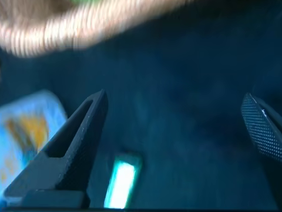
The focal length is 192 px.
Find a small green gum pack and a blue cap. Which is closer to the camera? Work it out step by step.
Small green gum pack: at (120, 184), depth ≈ 22.2 cm
Blue cap: at (11, 141), depth ≈ 15.2 cm
Comparison: 15.2 < 22.2
Closer to the camera: blue cap
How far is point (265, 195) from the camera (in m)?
0.221
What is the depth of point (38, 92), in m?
0.207
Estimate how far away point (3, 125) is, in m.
0.151
